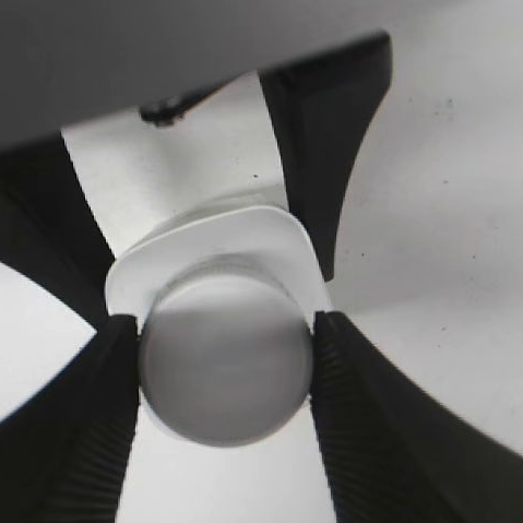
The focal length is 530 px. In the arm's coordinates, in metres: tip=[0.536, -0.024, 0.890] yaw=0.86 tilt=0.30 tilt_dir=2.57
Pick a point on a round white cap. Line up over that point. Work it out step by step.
Round white cap: at (225, 356)
Where the gripper would land: (227, 354)
Gap right in the image ≈ 0.001 m
Gap up in the image ≈ 0.001 m
Image right, in the arm's axes = (cos(yaw), sin(yaw)) = (cos(0.86), sin(0.86)) = (0.652, 0.758)
Image up, in the arm's axes = (-sin(yaw), cos(yaw)) = (-0.758, 0.652)
Move = gap right × image right + gap up × image up = 0.001 × (0.652, 0.758) + 0.001 × (-0.758, 0.652) = (0.000, 0.001) m
Target = tip + move = (0.536, -0.024) + (0.000, 0.001) = (0.536, -0.023) m
Distance to move = √(0.000² + 0.001²) = 0.001 m
Lined up to begin with (within 0.02 m)? 0.001 < 0.02, so yes
